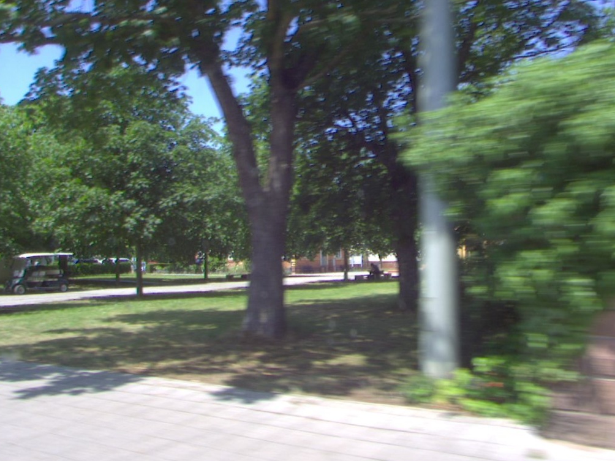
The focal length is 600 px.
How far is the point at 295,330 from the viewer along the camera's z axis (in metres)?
9.54

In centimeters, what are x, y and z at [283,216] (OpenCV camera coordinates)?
(-37, -21, 954)

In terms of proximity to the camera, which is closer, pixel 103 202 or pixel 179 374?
pixel 179 374

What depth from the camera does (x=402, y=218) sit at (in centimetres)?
1442

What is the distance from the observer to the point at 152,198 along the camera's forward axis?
89.5 ft

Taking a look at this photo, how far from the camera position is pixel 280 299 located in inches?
370

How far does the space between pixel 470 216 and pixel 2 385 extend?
17.5ft

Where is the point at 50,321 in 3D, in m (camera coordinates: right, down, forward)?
(-5.92, 2.02, 13.80)

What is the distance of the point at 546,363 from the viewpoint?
4033mm

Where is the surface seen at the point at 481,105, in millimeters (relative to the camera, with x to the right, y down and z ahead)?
(1099, -752, 3831)

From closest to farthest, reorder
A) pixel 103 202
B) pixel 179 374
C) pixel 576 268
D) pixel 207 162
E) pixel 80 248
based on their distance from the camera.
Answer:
pixel 576 268 → pixel 179 374 → pixel 103 202 → pixel 207 162 → pixel 80 248

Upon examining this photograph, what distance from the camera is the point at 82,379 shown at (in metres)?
6.80

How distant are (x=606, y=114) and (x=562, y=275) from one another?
3.24ft

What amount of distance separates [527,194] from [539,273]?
1.66ft

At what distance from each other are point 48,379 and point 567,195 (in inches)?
230

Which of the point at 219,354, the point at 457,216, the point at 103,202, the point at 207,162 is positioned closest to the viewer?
the point at 457,216

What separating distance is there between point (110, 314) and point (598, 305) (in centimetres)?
1340

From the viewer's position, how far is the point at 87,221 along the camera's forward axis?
69.5ft

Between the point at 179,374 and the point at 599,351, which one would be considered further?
the point at 179,374

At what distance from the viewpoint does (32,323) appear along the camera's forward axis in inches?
525

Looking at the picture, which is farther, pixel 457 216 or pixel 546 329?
pixel 457 216

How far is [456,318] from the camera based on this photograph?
217 inches

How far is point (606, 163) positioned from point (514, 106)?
2.13 ft
